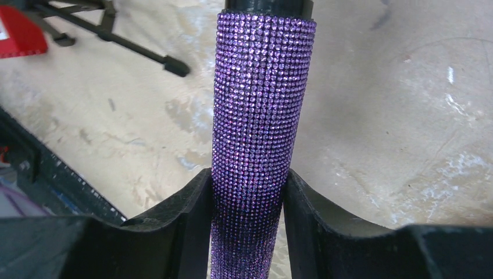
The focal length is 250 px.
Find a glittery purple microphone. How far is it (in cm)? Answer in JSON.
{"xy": [265, 27], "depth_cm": 8.7}
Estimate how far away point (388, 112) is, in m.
0.172
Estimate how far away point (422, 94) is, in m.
0.160
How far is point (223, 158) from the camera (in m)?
0.113
